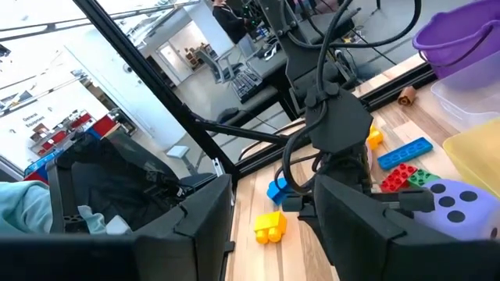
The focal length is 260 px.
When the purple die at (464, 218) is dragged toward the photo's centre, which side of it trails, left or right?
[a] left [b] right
[b]

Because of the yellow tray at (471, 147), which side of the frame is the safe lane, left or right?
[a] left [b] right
[a]

